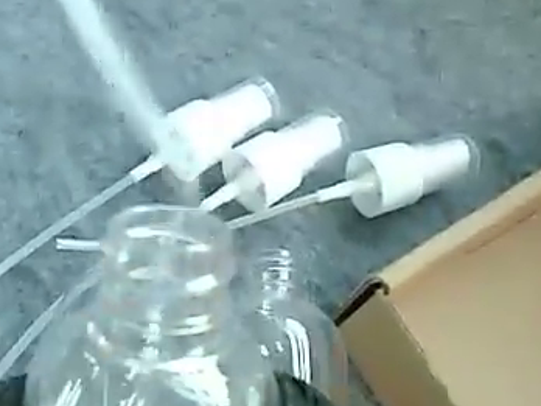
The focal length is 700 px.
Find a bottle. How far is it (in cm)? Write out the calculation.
Location: (299, 338)
Endpoints: (252, 265), (340, 405)
Size in pixels = sqrt((340 - 252)**2 + (405 - 265)**2) = 165 px
True size ~ 5.2 cm
Distance from the camera = focal length * true size / size in pixels = 700 * 5.2 / 165 = 22.1 cm
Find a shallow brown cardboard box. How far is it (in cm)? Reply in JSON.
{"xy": [499, 339], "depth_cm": 23.0}
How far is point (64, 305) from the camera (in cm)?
21.7
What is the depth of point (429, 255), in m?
0.193
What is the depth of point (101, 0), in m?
0.267
